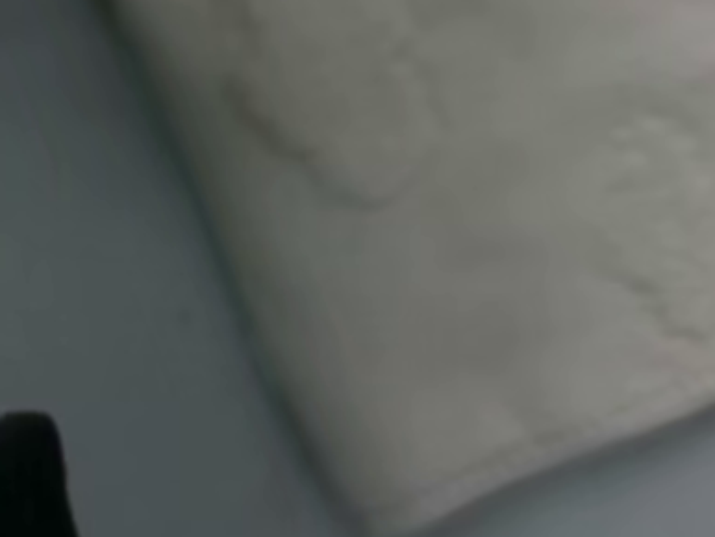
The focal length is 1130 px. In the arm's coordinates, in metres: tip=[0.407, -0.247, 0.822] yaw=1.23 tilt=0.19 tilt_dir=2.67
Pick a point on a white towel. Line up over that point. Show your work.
White towel: pixel (604, 41)
Going straight down, the gripper lands at: (472, 219)
Error right in the picture ≈ 0.023 m
Error up in the picture ≈ 0.031 m
Picture right, in the arm's axes = (cos(yaw), sin(yaw)) = (cos(1.23), sin(1.23)) = (0.334, 0.942)
Picture up, in the arm's axes = (-sin(yaw), cos(yaw)) = (-0.942, 0.334)
Move = error right × picture right + error up × picture up = 0.023 × (0.334, 0.942) + 0.031 × (-0.942, 0.334) = (-0.022, 0.032) m
Target = tip + move = (0.407, -0.247) + (-0.022, 0.032) = (0.385, -0.215) m
Distance to move = √((-0.022)² + 0.032²) = 0.039 m
Lined up to begin with (within 0.02 m)? 0.039 ≥ 0.02, so no
